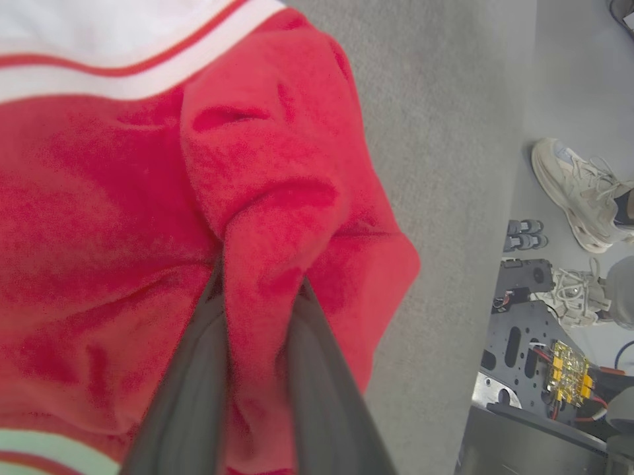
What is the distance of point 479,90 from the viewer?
0.795ft

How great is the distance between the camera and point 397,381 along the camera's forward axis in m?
0.168

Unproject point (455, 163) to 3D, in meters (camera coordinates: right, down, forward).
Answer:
(0.087, -0.047, 0.215)

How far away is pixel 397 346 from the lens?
0.558 ft

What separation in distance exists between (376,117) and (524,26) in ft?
0.694

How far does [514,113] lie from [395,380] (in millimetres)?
221

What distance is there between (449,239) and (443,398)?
0.088 metres

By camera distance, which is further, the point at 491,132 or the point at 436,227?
the point at 491,132

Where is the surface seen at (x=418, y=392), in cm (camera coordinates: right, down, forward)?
(5.1, 7.9, 17.3)

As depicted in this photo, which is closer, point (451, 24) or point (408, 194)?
point (408, 194)

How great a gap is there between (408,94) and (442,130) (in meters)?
0.032

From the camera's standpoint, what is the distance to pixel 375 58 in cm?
19.5

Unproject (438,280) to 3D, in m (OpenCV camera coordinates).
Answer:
(0.068, 0.024, 0.191)

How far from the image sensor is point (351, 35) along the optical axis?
0.623 ft

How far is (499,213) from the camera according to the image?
230mm

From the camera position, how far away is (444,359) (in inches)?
7.28

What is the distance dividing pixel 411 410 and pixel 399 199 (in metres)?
0.109

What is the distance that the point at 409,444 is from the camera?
0.166m

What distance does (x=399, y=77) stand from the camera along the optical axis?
203 millimetres

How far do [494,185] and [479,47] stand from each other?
0.364 feet

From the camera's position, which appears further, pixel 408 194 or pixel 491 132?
pixel 491 132
